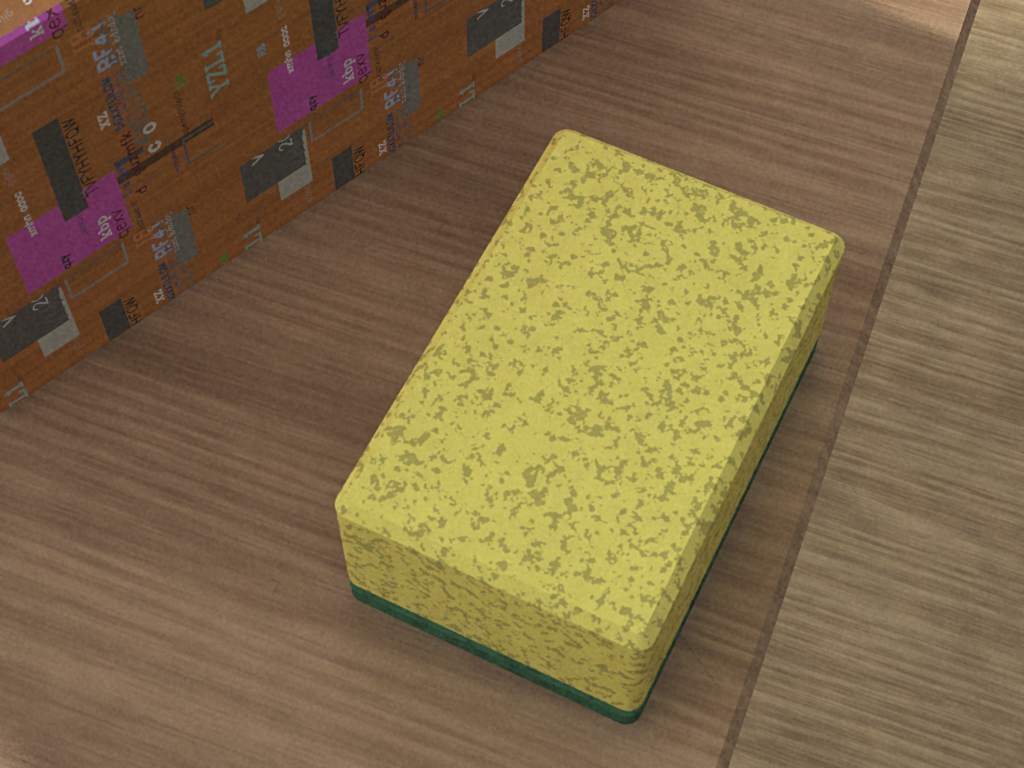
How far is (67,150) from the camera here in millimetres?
303

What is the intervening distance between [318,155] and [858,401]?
0.910 metres

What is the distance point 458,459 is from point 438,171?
9.4cm

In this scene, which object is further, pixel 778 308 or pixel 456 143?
pixel 456 143

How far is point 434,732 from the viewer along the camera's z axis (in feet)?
1.028

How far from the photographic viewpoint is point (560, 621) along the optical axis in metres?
0.287

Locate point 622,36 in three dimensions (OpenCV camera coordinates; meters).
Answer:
(0.024, -0.074, 0.389)

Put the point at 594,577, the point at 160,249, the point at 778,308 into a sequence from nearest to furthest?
the point at 594,577, the point at 778,308, the point at 160,249

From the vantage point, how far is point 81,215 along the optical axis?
31.8 centimetres

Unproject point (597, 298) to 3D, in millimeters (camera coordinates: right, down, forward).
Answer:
(15, -15, 312)

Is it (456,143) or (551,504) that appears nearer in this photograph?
(551,504)

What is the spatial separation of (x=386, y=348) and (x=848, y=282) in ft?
0.301

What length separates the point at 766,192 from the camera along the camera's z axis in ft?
1.212

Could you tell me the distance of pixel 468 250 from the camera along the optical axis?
0.362 metres

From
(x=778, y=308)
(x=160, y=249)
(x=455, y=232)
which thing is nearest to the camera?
(x=778, y=308)

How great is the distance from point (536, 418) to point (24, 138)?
0.310ft

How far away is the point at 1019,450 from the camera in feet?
3.952

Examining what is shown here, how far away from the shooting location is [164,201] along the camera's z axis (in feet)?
1.087

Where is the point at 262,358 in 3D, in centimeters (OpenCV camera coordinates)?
(-4.8, -0.5, 35.0)

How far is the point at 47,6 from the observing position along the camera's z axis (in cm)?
27.8

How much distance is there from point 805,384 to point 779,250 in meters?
0.039

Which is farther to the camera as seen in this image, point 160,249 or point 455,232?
point 455,232

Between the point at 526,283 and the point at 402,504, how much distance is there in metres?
0.047
